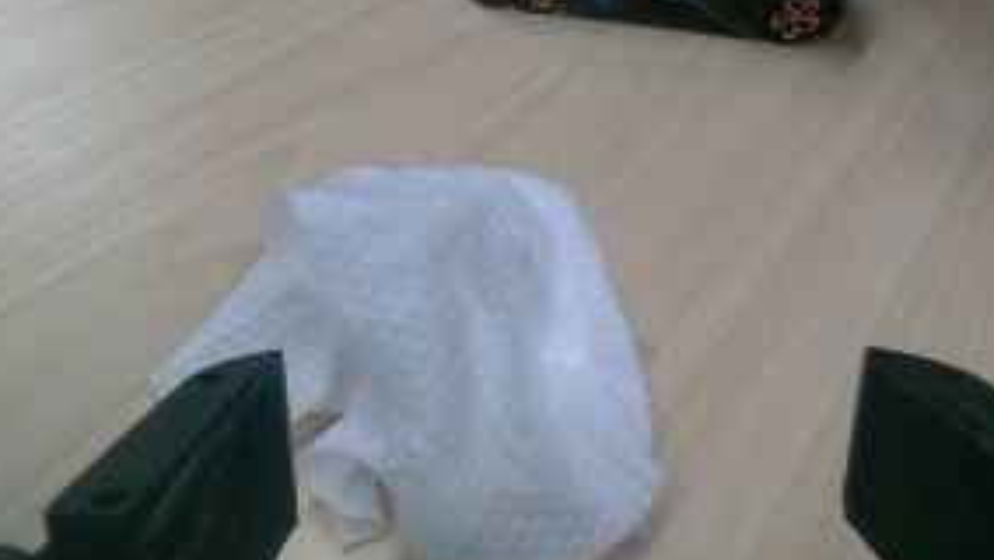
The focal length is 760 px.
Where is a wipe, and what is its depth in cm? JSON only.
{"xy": [474, 400], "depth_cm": 14.0}
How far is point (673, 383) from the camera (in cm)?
17.9
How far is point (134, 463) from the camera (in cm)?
7.0
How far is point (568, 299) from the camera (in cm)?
16.6
